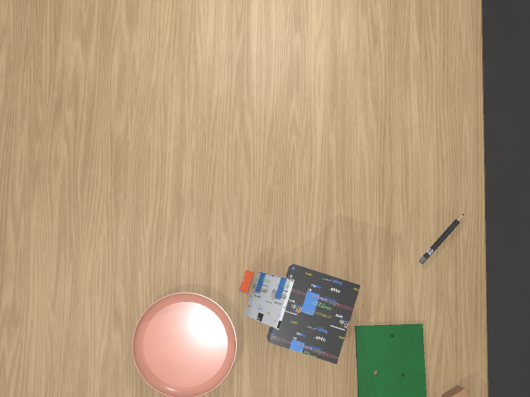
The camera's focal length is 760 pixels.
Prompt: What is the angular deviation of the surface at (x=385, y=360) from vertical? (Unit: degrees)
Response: About 90°

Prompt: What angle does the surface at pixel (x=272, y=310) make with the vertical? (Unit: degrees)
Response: About 18°

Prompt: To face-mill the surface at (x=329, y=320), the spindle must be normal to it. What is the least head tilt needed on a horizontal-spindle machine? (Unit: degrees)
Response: About 90°

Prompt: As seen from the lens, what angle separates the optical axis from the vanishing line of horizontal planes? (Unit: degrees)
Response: About 83°

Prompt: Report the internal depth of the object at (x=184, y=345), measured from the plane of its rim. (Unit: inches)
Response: About 0.6 inches

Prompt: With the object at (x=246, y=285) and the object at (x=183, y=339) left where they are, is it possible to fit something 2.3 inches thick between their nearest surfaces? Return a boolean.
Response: False

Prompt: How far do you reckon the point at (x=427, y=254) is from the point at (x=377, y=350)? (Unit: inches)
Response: About 6.0 inches

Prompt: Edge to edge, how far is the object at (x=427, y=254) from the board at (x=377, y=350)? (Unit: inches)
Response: About 3.3 inches

